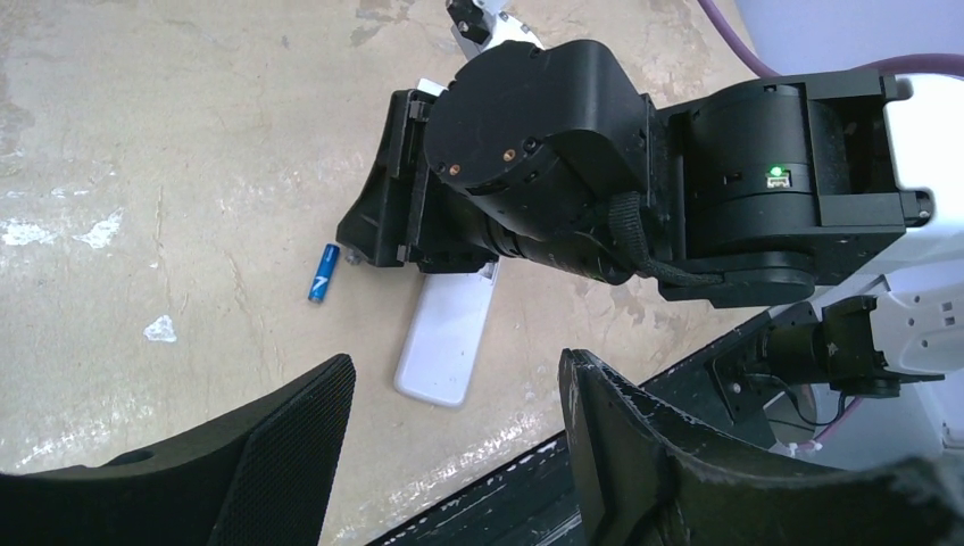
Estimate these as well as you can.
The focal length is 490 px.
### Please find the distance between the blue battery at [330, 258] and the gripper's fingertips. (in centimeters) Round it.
My estimate: 23 cm.

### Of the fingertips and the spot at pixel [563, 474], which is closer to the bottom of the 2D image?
The spot at pixel [563, 474] is closer to the bottom edge than the fingertips.

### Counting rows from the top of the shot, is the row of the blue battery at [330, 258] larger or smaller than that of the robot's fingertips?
The row number is smaller for the blue battery at [330, 258].

